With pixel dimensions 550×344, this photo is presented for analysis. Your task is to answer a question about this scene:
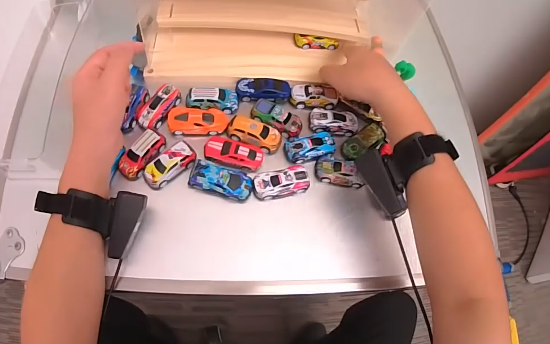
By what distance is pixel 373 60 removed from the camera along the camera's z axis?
378mm

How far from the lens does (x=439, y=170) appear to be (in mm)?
308

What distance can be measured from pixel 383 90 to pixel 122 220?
0.30 metres

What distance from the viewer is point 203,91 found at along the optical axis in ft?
1.36

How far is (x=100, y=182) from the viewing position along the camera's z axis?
12.54 inches

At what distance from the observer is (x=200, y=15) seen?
1.407ft

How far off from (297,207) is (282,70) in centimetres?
18.7

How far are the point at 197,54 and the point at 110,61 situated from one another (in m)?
0.16

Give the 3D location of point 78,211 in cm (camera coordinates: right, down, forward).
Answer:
(-18.7, 3.5, 29.3)

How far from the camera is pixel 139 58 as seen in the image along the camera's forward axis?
427mm

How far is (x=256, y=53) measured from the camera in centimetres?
46.4

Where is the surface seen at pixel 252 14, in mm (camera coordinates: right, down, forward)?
(-26, -217, 441)

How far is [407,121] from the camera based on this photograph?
331mm

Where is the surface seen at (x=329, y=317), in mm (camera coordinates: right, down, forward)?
(183, 465, 1042)

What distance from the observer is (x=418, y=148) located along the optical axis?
317mm
